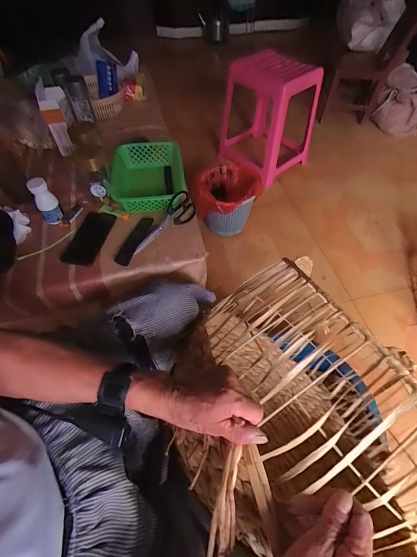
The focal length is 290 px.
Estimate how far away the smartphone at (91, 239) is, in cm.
68.3
